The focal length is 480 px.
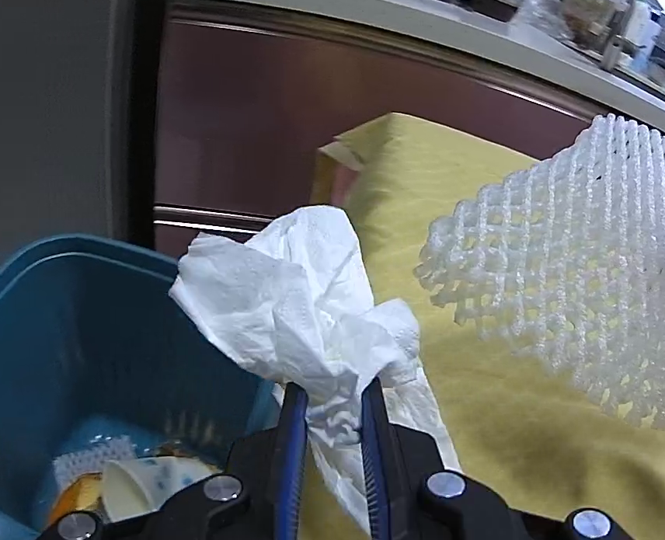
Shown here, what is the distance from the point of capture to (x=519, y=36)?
66.3cm

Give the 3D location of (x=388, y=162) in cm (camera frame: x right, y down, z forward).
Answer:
(4.2, -8.0, 35.3)

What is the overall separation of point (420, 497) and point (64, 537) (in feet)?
0.200

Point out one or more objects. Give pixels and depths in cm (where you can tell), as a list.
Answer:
- crumpled white tissue [294, 308]: 12.6 cm
- yellow tablecloth [520, 471]: 17.9 cm
- blue bin [15, 331]: 26.2 cm
- paper cup [139, 482]

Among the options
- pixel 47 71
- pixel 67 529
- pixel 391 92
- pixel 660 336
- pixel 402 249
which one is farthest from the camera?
pixel 391 92

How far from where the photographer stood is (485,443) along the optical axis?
187mm

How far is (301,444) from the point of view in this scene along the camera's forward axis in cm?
9.7

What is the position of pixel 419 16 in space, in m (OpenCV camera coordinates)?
(0.113, -0.328, 0.555)

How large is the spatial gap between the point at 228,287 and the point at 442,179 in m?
0.266

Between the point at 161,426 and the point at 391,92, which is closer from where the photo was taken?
the point at 161,426

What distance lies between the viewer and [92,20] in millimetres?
419

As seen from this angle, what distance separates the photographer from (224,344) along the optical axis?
0.399 feet

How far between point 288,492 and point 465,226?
119 millimetres

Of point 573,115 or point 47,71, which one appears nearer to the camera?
point 47,71

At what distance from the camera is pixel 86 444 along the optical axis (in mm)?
364

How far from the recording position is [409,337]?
13.4 centimetres

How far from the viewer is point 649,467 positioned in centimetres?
19.4

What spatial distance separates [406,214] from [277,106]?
39.0 centimetres
